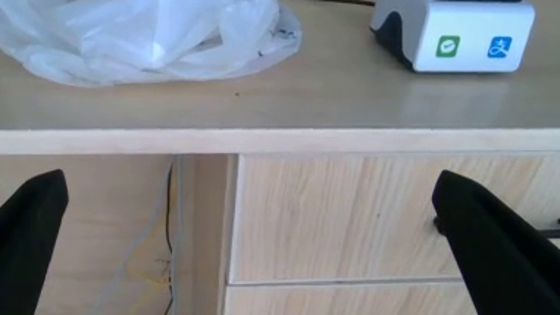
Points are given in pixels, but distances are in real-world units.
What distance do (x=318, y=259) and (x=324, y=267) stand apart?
0.039 feet

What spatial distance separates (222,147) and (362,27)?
0.914 feet

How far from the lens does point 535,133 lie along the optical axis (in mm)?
357

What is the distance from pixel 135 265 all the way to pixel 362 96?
29.11 inches

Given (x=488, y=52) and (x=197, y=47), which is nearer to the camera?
(x=197, y=47)

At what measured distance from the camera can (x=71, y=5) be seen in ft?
0.907

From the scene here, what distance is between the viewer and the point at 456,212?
12.9cm

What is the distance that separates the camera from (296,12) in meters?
0.563

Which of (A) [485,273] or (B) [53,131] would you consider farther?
(B) [53,131]

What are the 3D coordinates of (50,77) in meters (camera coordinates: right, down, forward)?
(-0.167, -0.059, 0.343)

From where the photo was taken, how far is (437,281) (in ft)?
1.448

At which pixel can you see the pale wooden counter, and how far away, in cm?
(188,106), 33.5 cm

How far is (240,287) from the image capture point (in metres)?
0.402

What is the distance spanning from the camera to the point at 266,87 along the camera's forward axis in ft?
1.230

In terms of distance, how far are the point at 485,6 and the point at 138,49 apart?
281 mm

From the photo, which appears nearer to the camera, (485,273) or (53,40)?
(485,273)

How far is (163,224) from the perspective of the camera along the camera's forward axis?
2.979ft

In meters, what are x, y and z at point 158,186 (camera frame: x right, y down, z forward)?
(-0.219, 0.053, 0.859)
